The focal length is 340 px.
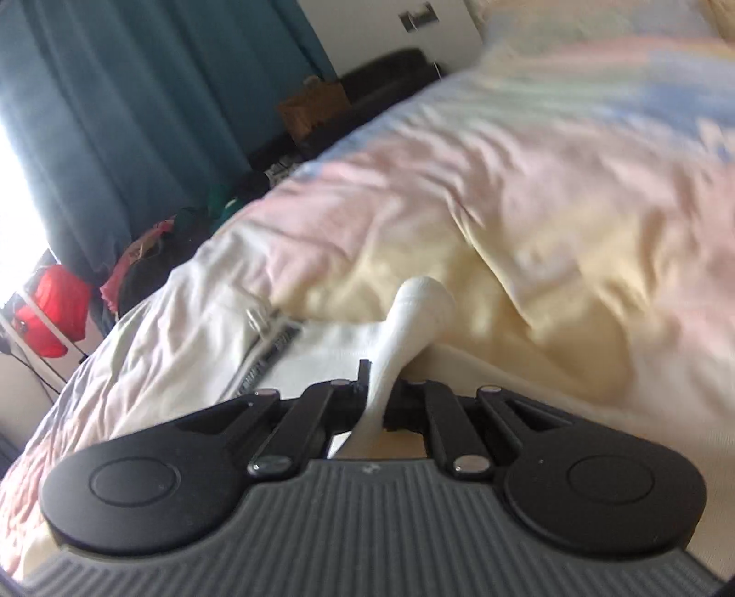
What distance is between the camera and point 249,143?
1353 millimetres

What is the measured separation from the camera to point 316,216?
352 mm

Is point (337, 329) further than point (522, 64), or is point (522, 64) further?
point (522, 64)

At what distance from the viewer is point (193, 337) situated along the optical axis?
0.962 feet

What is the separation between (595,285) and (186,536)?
21.2 centimetres

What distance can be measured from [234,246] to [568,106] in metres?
0.454

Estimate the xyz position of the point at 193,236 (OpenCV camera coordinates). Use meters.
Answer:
(-0.541, -0.150, 0.920)

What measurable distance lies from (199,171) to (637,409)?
1519mm

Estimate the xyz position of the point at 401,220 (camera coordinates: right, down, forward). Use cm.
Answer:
(2.3, -5.6, 29.0)

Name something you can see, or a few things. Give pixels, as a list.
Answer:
- cream garment (414, 322)
- zip (271, 349)

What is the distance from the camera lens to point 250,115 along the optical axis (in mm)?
1320

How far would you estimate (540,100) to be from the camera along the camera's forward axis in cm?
37.2

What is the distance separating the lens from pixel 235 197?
994 millimetres

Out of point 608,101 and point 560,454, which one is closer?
point 560,454

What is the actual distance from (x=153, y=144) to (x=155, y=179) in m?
0.149

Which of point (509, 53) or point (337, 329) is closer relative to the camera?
point (337, 329)

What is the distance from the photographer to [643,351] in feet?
0.414

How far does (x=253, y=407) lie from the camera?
80 millimetres
